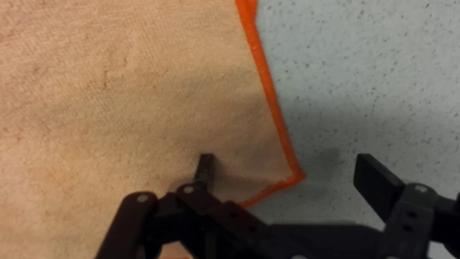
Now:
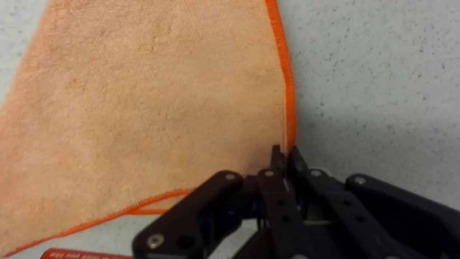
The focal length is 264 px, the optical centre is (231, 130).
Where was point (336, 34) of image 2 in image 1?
[382, 69]
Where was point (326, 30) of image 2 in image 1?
[373, 64]
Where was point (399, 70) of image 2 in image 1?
[438, 110]
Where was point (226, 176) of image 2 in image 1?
on the gripper
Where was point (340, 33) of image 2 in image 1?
[386, 69]
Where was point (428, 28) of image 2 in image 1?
out of view
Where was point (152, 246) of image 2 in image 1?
on the gripper
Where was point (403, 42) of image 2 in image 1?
[447, 82]
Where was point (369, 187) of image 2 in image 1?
on the gripper
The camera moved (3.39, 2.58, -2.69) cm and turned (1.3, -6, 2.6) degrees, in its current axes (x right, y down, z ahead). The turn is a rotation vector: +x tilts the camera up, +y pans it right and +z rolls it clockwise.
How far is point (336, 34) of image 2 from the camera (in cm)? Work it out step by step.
In image 1: (382, 69)
Lens distortion: small
Without the rotation = (382, 69) rotated by (-1.3, 6, -2.6) degrees = (417, 63)
Parallax in x = 417 - 336 = 81 px
Pixels from centre = 417 - 231 = 186 px
Depth = (focal length * move right - pixels from centre * move ahead) / parallax = (264 * 3.39 - 186 * (-2.69)) / 81 = (894.96 - (-500.34)) / 81 = 1395.3 / 81 = 17.2 cm
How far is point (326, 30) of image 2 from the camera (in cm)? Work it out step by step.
In image 1: (373, 64)
Lens distortion: small
Without the rotation = (373, 64) rotated by (-1.3, 6, -2.6) degrees = (407, 59)
Parallax in x = 407 - 326 = 81 px
Pixels from centre = 407 - 231 = 176 px
Depth = (focal length * move right - pixels from centre * move ahead) / parallax = (264 * 3.39 - 176 * (-2.69)) / 81 = (894.96 - (-473.44)) / 81 = 1368.4 / 81 = 16.9 cm
